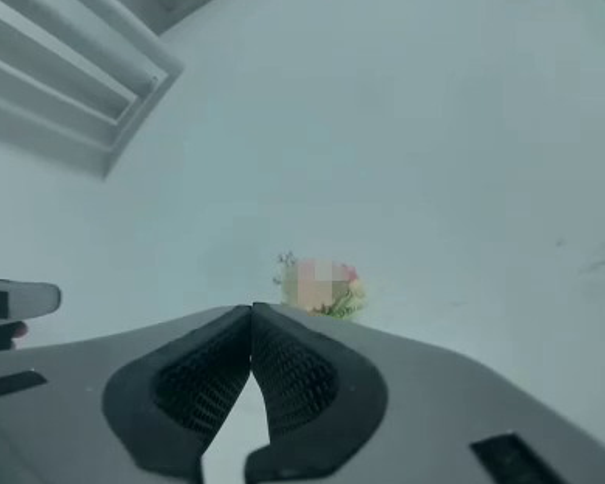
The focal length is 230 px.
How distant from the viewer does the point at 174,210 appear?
0.716 meters

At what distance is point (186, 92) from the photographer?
2.513ft

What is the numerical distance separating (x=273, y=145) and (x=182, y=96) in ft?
1.802

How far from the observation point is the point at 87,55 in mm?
529

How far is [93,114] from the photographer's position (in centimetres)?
81.0

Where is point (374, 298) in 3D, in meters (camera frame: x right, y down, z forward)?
(0.160, 0.127, 0.536)

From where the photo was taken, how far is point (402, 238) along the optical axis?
527 millimetres

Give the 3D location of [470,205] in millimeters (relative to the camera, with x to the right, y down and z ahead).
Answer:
(380, -64, 487)

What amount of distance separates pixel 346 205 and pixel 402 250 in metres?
0.163

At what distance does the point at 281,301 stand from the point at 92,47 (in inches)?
48.71

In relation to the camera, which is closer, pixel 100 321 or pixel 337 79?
pixel 337 79

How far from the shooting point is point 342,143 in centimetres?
57.5

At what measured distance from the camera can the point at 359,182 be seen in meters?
0.559

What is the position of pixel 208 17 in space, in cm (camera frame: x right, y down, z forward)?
(-44.5, -114.7, 79.4)

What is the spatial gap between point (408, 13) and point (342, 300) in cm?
87.5

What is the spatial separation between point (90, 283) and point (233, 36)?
1296 millimetres

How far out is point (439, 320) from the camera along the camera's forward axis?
494 millimetres

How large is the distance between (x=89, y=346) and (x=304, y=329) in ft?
0.257

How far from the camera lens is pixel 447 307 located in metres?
0.492

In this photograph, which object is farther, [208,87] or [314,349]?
[208,87]
